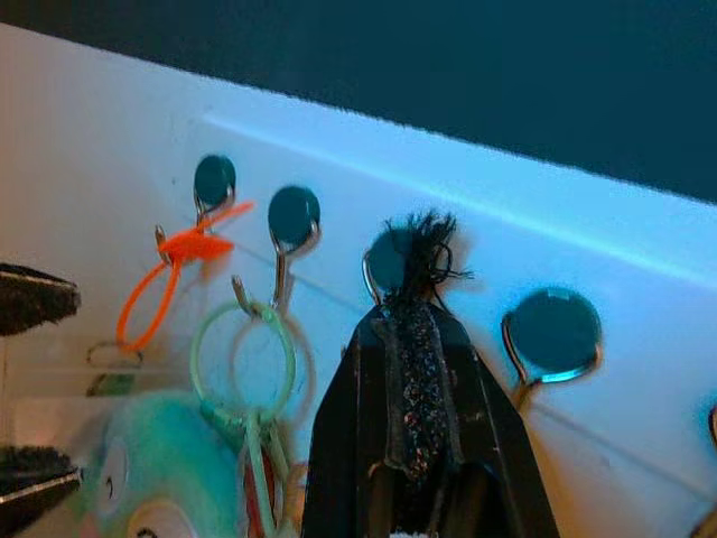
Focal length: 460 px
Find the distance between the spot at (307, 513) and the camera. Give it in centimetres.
6.1cm

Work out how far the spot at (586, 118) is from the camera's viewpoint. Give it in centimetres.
10.2cm

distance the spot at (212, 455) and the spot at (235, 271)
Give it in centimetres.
6.0cm

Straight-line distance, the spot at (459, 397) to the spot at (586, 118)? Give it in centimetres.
7.1cm

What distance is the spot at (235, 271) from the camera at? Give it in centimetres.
16.0cm

